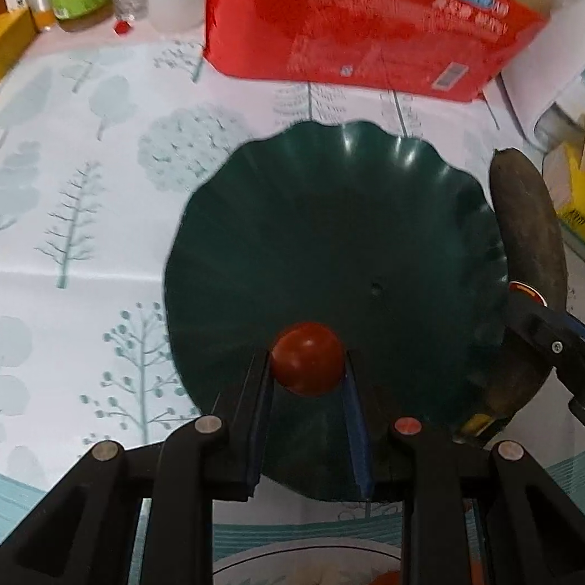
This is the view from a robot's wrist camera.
Prompt: After a quarter turn clockwise, is the banana below or above the small red tomato at (306, 351)?
Response: below

Prompt: Which is horizontally closer to the right edge of the image, the small red tomato at (306, 351) or the banana?
Response: the banana

